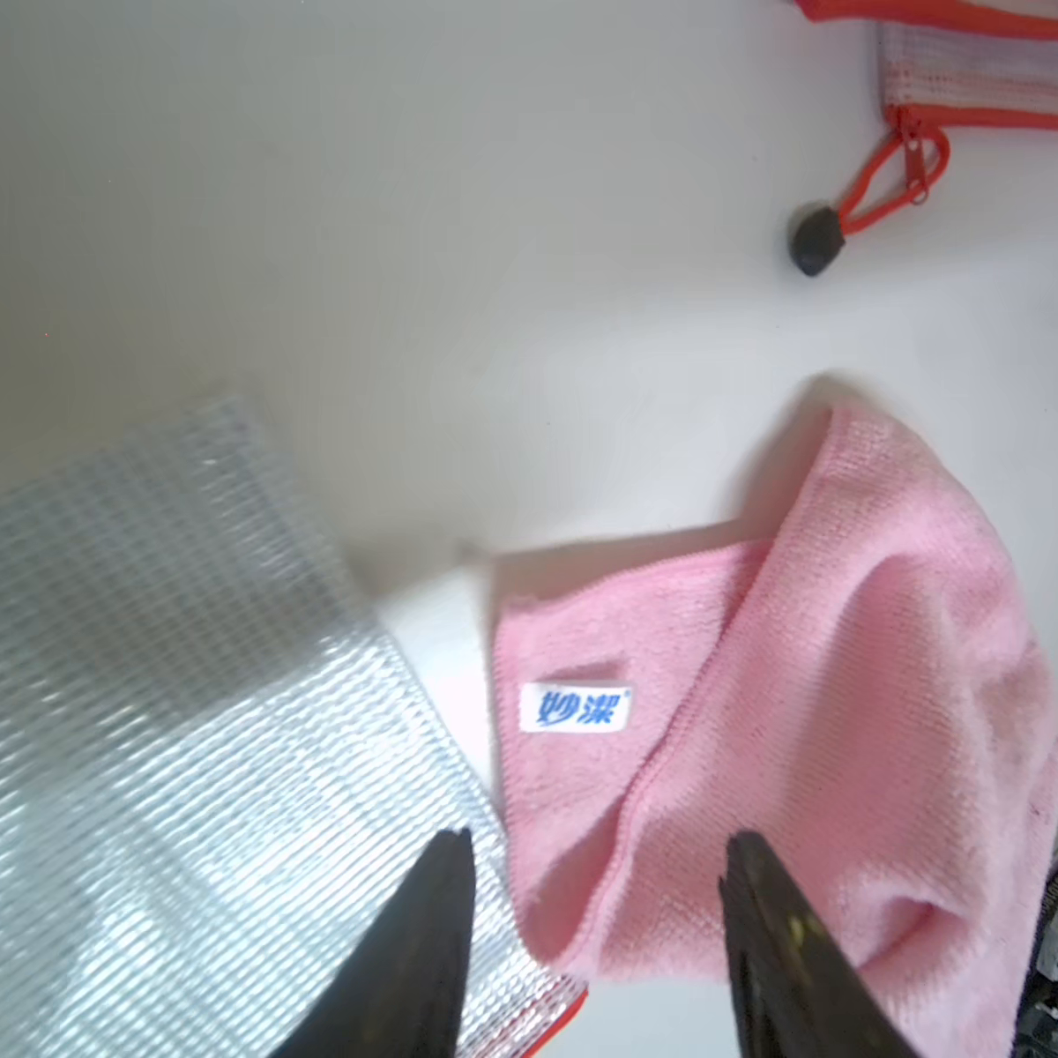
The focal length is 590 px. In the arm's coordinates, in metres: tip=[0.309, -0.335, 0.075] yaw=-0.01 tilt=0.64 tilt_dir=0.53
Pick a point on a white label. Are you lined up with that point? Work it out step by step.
White label: at (575, 708)
Going straight down, the gripper lands at: (473, 716)
Gap right in the picture ~ 0.025 m
Gap up in the picture ~ -0.002 m
Picture right, in the arm's axes = (cos(yaw), sin(yaw)) = (cos(-0.01), sin(-0.01)) = (1.000, -0.010)
Picture up, in the arm's axes = (-sin(yaw), cos(yaw)) = (0.010, 1.000)
Move = gap right * picture right + gap up * picture up = 0.025 * (1.000, -0.010) + (-0.002) * (0.010, 1.000) = (0.025, -0.002) m
New position = tip + move = (0.309, -0.335) + (0.025, -0.002) = (0.334, -0.337) m
Length of the move = sqrt(0.025**2 + (-0.002)**2) = 0.025 m
Lined up (within 0.02 m)? 0.025 >= 0.02, so no
